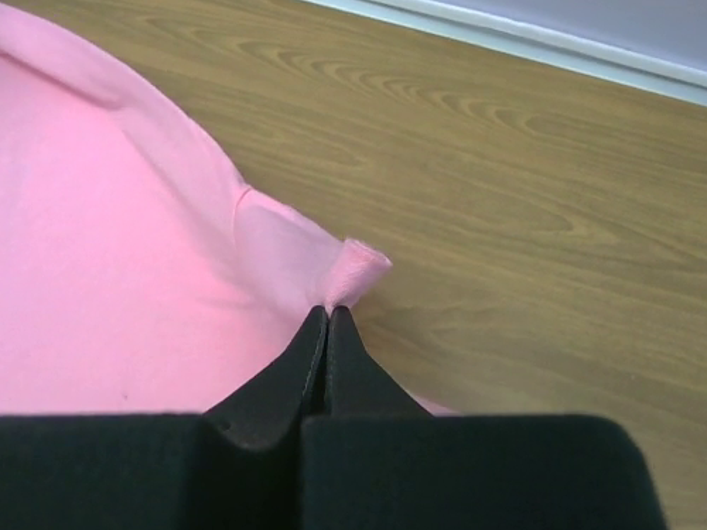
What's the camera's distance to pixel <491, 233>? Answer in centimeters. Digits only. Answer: 37.5
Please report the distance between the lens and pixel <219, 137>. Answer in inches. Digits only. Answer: 16.4
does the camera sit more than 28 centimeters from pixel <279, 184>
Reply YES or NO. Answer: YES
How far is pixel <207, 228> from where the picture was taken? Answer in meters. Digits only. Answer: 0.373
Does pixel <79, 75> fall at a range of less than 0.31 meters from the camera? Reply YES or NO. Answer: NO
